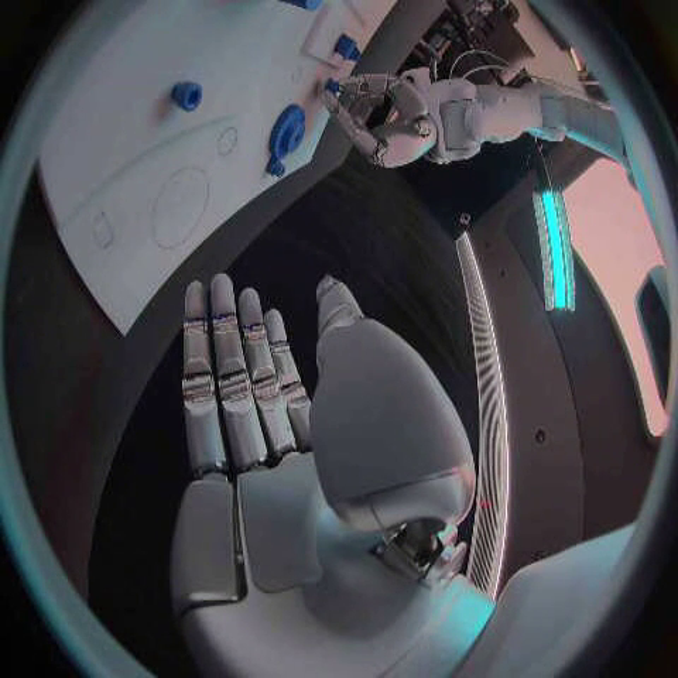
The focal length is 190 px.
Depth difference? the point at 170,262 vs. the point at 205,158. (Unit: metres) My estimate is 0.031 m.
Depth difference? the point at 175,252 vs. the point at 195,184. (Unit: metres) My estimate is 0.025 m.
Depth difference? the point at 257,175 vs. the point at 239,171. (Unit: metres) My estimate is 0.038 m.
